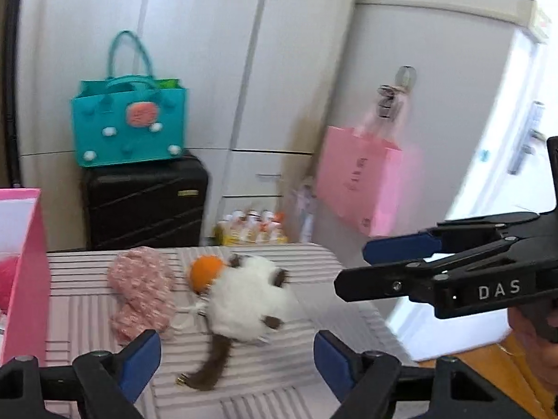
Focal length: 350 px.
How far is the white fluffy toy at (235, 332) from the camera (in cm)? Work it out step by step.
Real span ≈ 11.6 cm
Edge pixels: (220, 377), (263, 257)
Apparent span = √((263 − 220)² + (377 − 257)²) = 127 px
Depth = focal length × real span / apparent span = 350 × 11.6 / 127 = 32.0 cm
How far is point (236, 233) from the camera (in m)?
1.300
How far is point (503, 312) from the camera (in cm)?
115.3
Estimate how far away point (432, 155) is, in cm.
76.6
